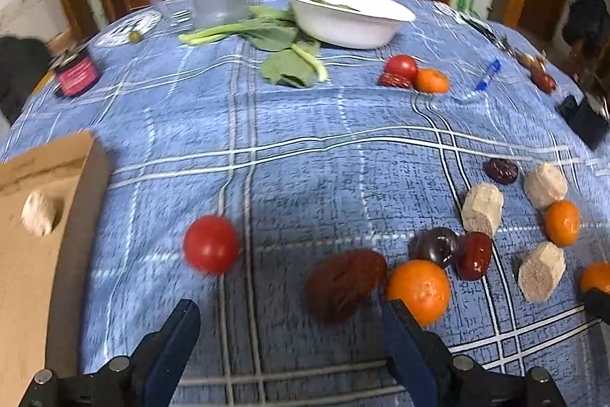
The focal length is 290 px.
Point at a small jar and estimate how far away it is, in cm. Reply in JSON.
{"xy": [78, 73], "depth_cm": 25.1}
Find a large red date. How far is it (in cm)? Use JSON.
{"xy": [343, 291], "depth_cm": 12.6}
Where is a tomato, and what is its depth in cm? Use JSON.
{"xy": [210, 243], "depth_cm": 13.9}
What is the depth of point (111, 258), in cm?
16.0
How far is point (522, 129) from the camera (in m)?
0.21
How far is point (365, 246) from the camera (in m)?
0.16
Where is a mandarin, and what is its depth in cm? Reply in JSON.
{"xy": [419, 291], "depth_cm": 12.1}
